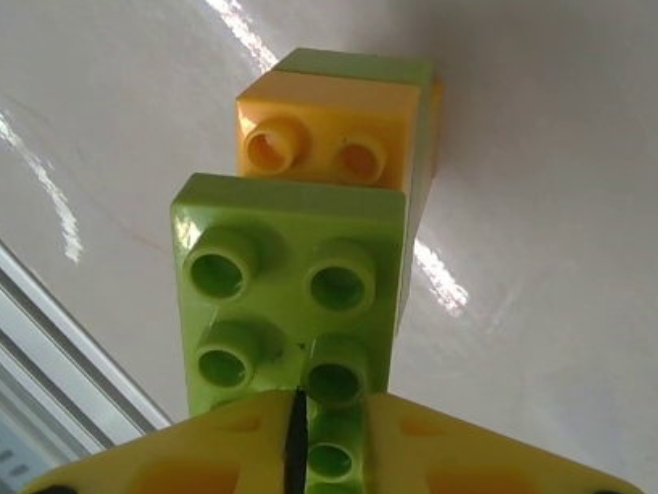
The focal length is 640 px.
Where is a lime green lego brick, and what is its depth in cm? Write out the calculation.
Pixel: (287, 265)
Edges: (178, 294), (397, 294)
Apparent size = 397 - 178 = 219 px
Real size ~ 3.2 cm
Distance from the camera = focal length * real size / apparent size = 640 * 3.2 / 219 = 9.4 cm
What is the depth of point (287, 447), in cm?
7.7
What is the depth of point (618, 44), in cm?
16.3
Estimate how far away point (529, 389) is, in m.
0.218
